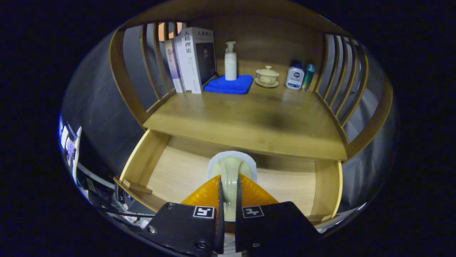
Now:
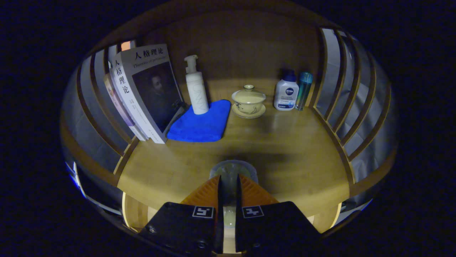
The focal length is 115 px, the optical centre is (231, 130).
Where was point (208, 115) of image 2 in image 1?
[237, 81]
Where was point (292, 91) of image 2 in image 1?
[299, 75]
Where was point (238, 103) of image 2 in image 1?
[259, 75]
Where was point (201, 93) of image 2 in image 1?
[234, 66]
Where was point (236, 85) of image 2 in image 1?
[259, 66]
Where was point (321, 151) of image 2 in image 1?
[316, 113]
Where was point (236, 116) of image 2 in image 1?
[256, 85]
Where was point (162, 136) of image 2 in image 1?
[201, 87]
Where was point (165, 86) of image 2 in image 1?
[209, 57]
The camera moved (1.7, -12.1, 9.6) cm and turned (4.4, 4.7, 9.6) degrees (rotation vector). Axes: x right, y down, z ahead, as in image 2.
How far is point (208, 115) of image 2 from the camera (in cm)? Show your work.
Match in image 1: (237, 81)
Lens distortion: too large to triangulate
Depth ≈ 28.1 cm
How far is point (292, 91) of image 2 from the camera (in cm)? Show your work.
Match in image 1: (299, 75)
Lens distortion: too large to triangulate
Depth ≈ 23.5 cm
